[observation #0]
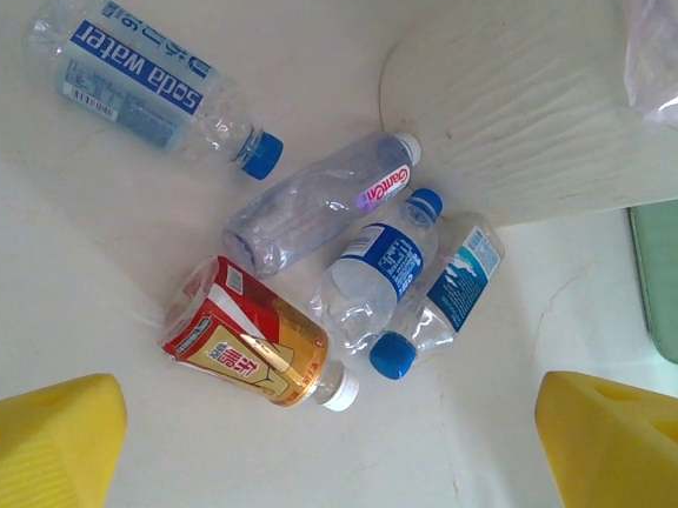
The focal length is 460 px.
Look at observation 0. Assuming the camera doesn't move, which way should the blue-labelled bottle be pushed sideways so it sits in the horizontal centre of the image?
right

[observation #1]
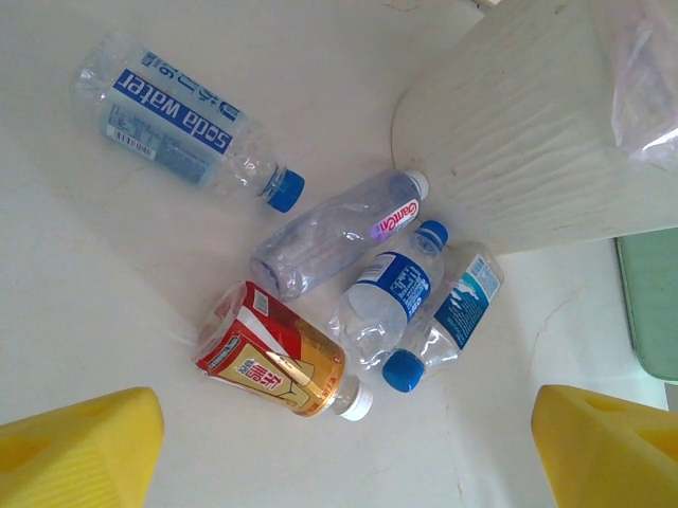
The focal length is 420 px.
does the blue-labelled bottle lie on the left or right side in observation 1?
left

